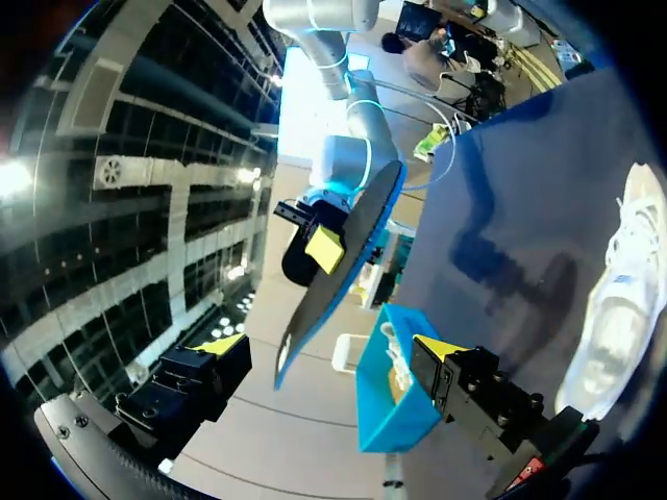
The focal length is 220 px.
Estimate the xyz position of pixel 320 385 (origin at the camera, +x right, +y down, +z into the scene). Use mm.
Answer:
(-113, 1369, 2021)

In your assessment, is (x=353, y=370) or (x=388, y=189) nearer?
(x=388, y=189)

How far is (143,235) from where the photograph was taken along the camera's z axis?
309.8 centimetres

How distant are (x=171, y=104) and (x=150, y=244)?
2821 mm

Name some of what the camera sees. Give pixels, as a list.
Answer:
- insole [339,271]

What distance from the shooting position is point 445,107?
1.502 metres

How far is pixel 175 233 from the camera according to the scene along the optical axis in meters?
3.940

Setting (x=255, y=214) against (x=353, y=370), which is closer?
(x=353, y=370)

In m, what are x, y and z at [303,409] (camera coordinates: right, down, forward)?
(-0.268, 1.508, 1.756)

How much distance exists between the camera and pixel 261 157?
19.575 feet

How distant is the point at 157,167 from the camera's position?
2979mm

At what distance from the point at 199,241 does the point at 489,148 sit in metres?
5.657

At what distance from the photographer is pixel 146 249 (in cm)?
323.7

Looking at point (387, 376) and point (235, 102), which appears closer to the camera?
point (387, 376)

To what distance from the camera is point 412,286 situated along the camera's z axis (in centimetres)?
82.6

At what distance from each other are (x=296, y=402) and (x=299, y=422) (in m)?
0.221

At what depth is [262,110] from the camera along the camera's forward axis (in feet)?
17.167

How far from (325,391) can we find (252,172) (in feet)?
19.485
